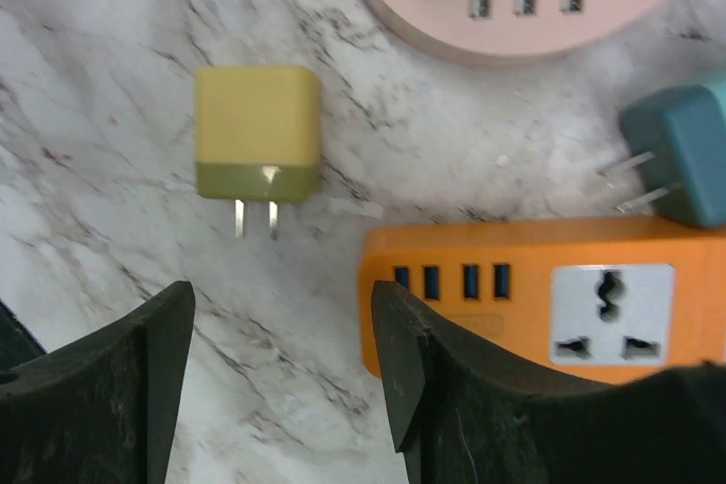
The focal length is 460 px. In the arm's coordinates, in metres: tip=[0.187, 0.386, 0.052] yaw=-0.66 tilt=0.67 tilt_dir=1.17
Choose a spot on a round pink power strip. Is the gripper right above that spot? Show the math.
Round pink power strip: pixel (484, 20)
Going straight down, the gripper lands at: (306, 256)
Offset right in the image ~ 0.056 m
Offset up in the image ~ 0.081 m
Image right, in the arm's axes = (cos(yaw), sin(yaw)) = (cos(-0.66), sin(-0.66)) = (0.790, -0.613)
Image up, in the arm's axes = (-sin(yaw), cos(yaw)) = (0.613, 0.790)
Move = offset right * image right + offset up * image up = 0.056 * (0.790, -0.613) + 0.081 * (0.613, 0.790) = (0.094, 0.030) m
Target = tip + move = (0.187, 0.386) + (0.094, 0.030) = (0.281, 0.416) m
Length of the move = sqrt(0.094**2 + 0.030**2) = 0.099 m
Lined up (within 0.02 m)? 0.099 >= 0.02, so no
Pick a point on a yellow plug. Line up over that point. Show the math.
Yellow plug: pixel (257, 100)
Going straight down, the gripper lands at: (306, 256)
Offset right in the image ~ -0.011 m
Offset up in the image ~ 0.060 m
Image right, in the arm's axes = (cos(yaw), sin(yaw)) = (cos(-0.66), sin(-0.66)) = (0.790, -0.613)
Image up, in the arm's axes = (-sin(yaw), cos(yaw)) = (0.613, 0.790)
Move = offset right * image right + offset up * image up = -0.011 * (0.790, -0.613) + 0.060 * (0.613, 0.790) = (0.028, 0.054) m
Target = tip + move = (0.187, 0.386) + (0.028, 0.054) = (0.215, 0.440) m
Length of the move = sqrt(0.028**2 + 0.054**2) = 0.061 m
Lined up before moving (within 0.02 m)? 0.061 >= 0.02, so no
